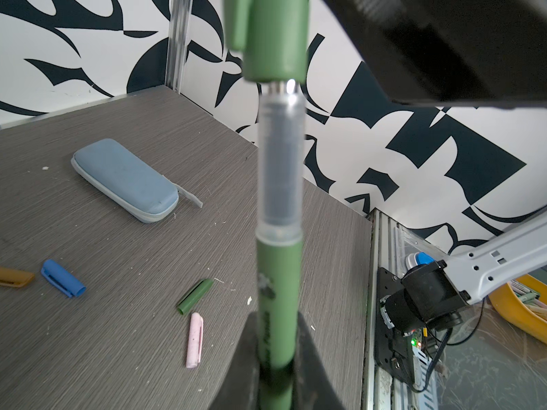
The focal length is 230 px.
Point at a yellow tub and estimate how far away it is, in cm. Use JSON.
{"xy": [540, 319], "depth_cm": 54.5}
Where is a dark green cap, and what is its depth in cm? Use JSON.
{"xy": [195, 296], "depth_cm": 32.7}
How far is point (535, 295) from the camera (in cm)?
63.8
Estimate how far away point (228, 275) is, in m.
0.376
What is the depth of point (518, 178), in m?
0.532
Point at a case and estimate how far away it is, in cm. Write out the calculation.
Position in the image: (125, 179)
Edges: (81, 148), (172, 211)
Size in the image = √((172 − 81)² + (211 − 148)²) = 111 px
Real size ≈ 17.8 cm
Depth = focal length × real size / size in the image = 230 × 17.8 / 111 = 36.9 cm
